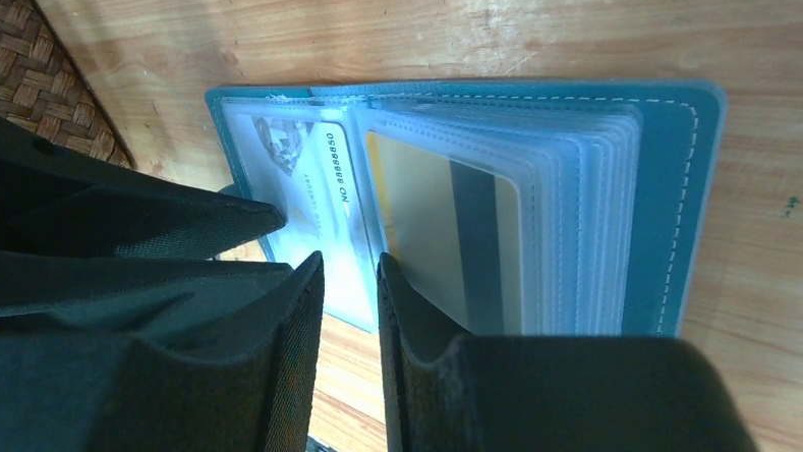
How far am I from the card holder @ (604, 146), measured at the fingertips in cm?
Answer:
Close to 8.7 cm.
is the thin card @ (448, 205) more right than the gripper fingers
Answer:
Yes
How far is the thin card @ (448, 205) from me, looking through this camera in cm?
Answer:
11.5 cm, roughly.
